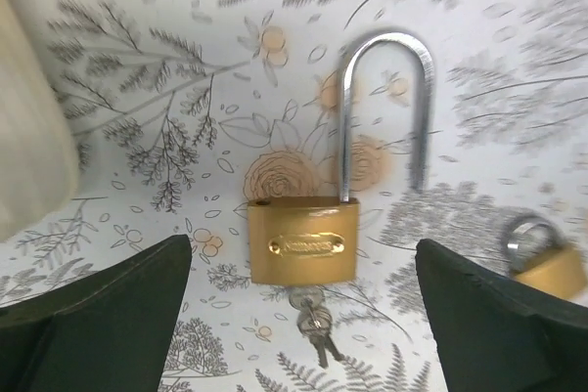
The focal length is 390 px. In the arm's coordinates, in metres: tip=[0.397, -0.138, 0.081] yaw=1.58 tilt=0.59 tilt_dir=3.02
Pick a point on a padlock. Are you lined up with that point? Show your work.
Padlock: at (555, 271)
Going straight down, the gripper lands at: (296, 212)
Error right in the picture ≈ 0.145 m
Error up in the picture ≈ -0.038 m
Picture right, in the arm's axes = (cos(yaw), sin(yaw)) = (cos(1.58), sin(1.58)) = (-0.009, 1.000)
Picture up, in the arm's axes = (-sin(yaw), cos(yaw)) = (-1.000, -0.009)
Move = error right × picture right + error up × picture up = 0.145 × (-0.009, 1.000) + (-0.038) × (-1.000, -0.009) = (0.037, 0.145) m
Goal = tip + move = (0.397, -0.138) + (0.037, 0.145) = (0.434, 0.007) m
Length of the move = √(0.037² + 0.145²) = 0.150 m
Lined up (within 0.02 m)? 0.150 ≥ 0.02, so no
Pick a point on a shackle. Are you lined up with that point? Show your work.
Shackle: at (384, 36)
Going straight down, the gripper lands at: (296, 212)
Error right in the picture ≈ 0.043 m
Error up in the picture ≈ 0.082 m
Picture right, in the arm's axes = (cos(yaw), sin(yaw)) = (cos(1.58), sin(1.58)) = (-0.009, 1.000)
Picture up, in the arm's axes = (-sin(yaw), cos(yaw)) = (-1.000, -0.009)
Move = error right × picture right + error up × picture up = 0.043 × (-0.009, 1.000) + 0.082 × (-1.000, -0.009) = (-0.082, 0.042) m
Goal = tip + move = (0.397, -0.138) + (-0.082, 0.042) = (0.315, -0.096) m
Length of the move = √((-0.082)² + 0.042²) = 0.092 m
Lined up (within 0.02 m)? 0.092 ≥ 0.02, so no
